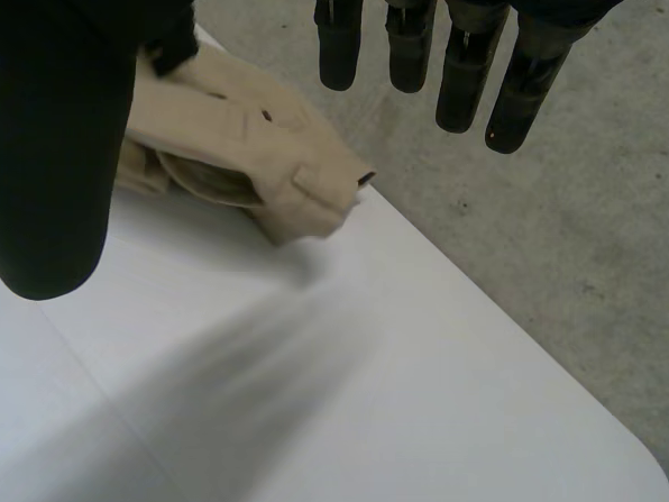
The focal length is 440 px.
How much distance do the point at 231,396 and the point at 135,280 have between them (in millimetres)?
108

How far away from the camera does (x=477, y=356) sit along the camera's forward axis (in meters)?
0.539

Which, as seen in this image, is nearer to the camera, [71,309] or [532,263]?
[71,309]

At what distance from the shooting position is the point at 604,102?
21.80 inches

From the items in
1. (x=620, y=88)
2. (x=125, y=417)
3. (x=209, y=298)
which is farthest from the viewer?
(x=620, y=88)

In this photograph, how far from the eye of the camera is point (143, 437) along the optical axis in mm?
241

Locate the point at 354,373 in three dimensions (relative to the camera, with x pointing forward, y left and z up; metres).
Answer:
(0.380, -0.017, -0.105)

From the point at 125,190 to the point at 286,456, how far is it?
0.812 feet

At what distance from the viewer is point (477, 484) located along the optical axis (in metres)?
0.393

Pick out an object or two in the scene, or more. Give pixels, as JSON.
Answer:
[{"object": "shorts", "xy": [251, 142]}]

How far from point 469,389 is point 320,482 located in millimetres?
242

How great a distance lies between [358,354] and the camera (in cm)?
40.2

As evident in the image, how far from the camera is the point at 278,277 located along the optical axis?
16.04 inches

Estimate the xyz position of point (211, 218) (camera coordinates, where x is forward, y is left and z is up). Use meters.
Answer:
(0.409, 0.115, 0.030)

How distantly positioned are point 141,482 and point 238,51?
0.743 m

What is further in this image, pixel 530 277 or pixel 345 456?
pixel 530 277

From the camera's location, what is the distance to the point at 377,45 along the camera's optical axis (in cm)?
66.9

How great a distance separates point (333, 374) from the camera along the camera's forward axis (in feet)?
1.196
